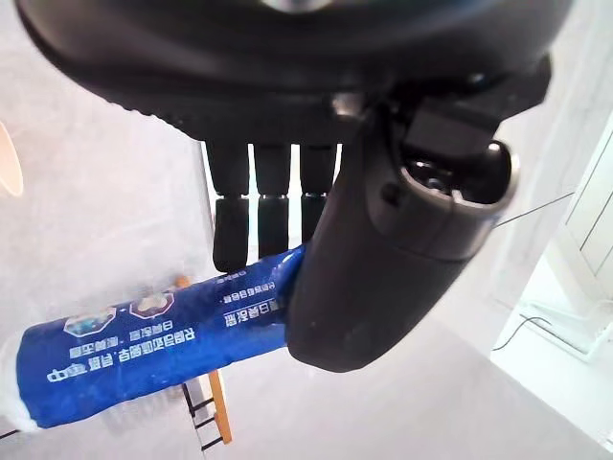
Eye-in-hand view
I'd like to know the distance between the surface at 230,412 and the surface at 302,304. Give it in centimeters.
61.3 centimeters
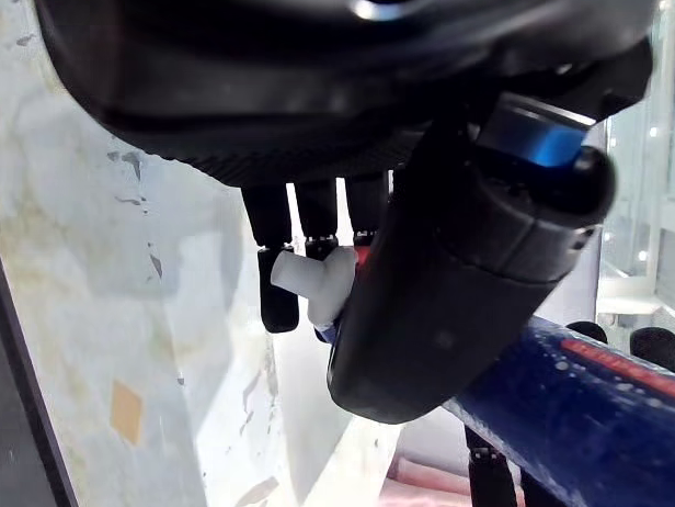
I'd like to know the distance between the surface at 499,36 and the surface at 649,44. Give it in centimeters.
2.2 centimeters
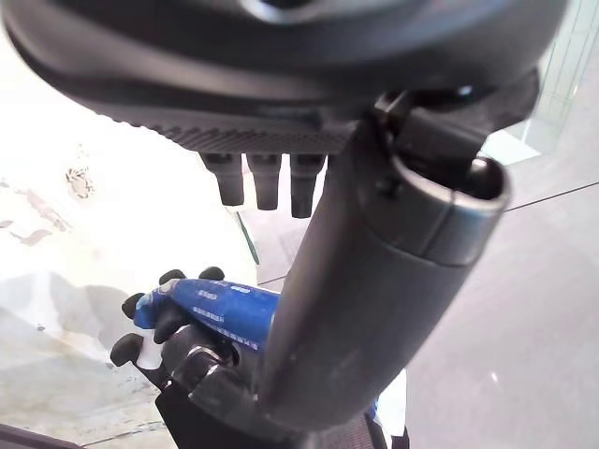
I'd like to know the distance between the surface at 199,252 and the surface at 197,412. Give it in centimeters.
44.3 centimeters
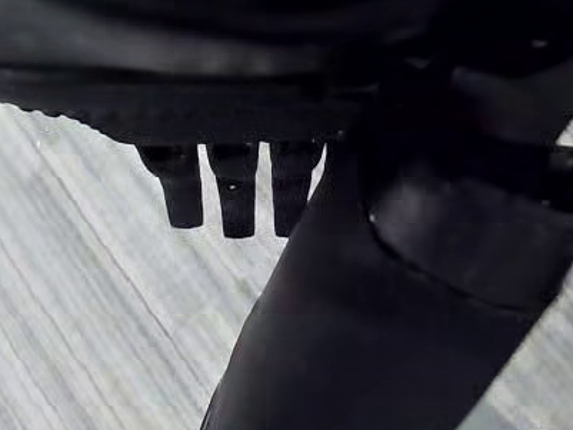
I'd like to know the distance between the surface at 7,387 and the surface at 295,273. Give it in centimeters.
70.1 centimeters
